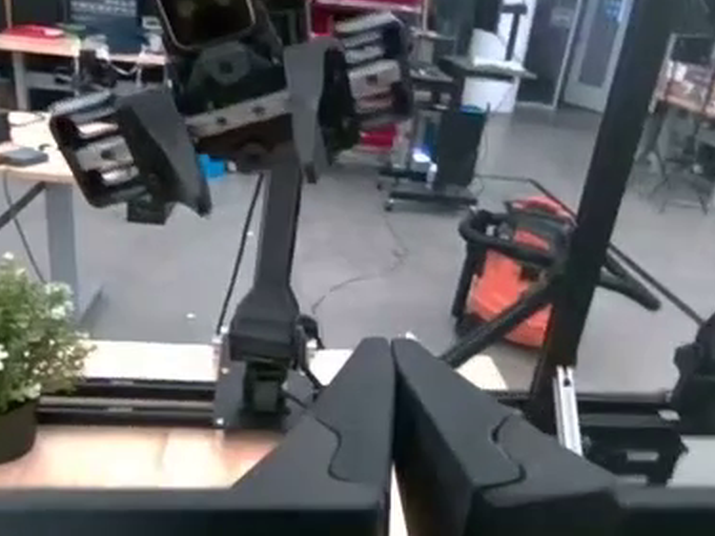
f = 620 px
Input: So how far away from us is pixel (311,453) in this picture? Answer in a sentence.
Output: I'd say 0.2ft.
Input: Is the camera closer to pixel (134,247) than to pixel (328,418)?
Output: Nope
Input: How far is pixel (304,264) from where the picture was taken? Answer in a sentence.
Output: It's 11.0ft away.
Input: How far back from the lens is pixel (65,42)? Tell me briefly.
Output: Close to 13.5ft.
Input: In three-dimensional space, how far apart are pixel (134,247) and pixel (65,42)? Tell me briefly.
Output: Estimated: 6.1ft.
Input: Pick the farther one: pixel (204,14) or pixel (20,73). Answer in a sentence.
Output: I'd go with pixel (20,73).
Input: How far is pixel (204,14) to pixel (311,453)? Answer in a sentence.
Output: It comes to 0.9ft.
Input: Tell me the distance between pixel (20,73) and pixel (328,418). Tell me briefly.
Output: About 16.0ft apart.
